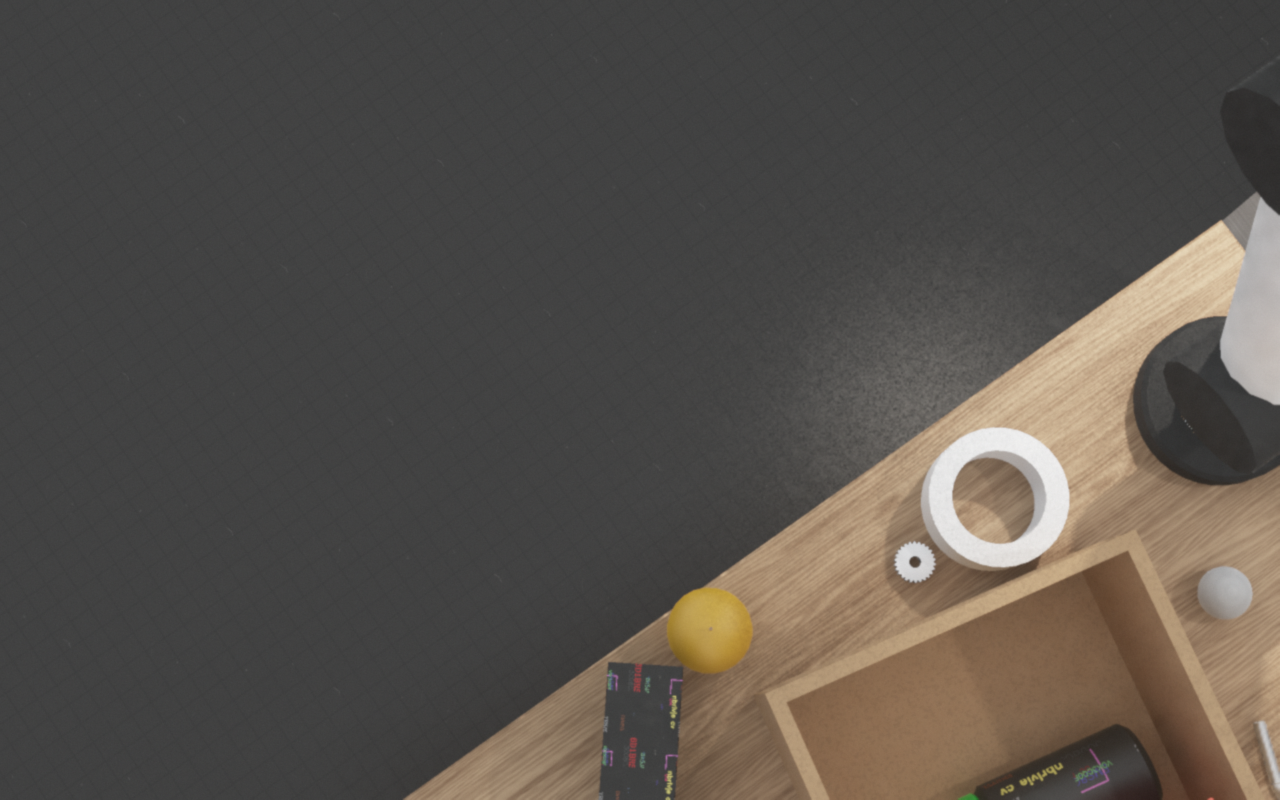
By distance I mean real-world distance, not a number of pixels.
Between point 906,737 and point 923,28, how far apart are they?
3.618 feet

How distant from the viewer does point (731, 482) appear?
7.568 feet

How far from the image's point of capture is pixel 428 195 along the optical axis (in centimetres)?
236.4

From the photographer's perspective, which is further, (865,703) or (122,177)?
(122,177)

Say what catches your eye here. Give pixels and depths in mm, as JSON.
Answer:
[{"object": "ball", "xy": [1224, 593], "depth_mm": 1556}, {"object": "gear", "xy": [922, 558], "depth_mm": 1592}]

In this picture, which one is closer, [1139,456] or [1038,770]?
[1038,770]

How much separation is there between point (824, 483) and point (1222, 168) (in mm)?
622

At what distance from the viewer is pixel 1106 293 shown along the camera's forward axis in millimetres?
2339

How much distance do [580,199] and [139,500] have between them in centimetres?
63.8

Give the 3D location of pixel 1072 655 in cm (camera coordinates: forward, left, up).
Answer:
(158.7, -35.3, -20.9)

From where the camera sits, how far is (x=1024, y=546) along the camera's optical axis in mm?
1556

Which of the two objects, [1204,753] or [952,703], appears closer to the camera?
[1204,753]

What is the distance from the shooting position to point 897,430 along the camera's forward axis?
231.5cm

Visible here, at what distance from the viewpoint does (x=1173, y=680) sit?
1.463 meters

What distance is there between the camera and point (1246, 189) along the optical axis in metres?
2.358

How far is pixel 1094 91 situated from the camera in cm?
237.9

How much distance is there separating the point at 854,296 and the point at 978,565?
0.814 meters

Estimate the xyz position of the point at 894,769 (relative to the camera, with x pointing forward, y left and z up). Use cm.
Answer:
(157.4, -20.6, -29.9)
